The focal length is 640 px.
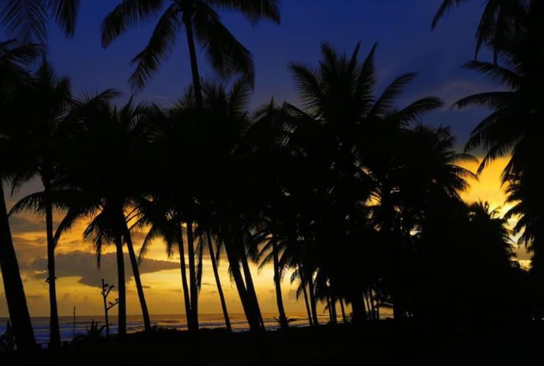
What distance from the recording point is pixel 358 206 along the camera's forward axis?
2152 cm

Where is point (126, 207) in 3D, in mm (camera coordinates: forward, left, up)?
(20983, 4805, -795)

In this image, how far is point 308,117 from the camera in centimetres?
2163

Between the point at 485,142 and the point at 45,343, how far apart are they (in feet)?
119

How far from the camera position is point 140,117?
23540 millimetres

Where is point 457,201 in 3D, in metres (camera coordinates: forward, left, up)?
(24.84, -7.11, -0.73)

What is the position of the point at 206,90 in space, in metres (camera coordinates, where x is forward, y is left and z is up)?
(21.61, 2.23, 3.13)

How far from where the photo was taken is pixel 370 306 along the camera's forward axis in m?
30.7

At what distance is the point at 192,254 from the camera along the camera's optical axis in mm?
16553

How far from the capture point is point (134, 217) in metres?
20.8

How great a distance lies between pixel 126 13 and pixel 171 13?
1352 millimetres

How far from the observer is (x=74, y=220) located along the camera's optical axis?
81.3 feet

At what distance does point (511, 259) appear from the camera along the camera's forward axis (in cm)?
6210

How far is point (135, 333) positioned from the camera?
35328 millimetres
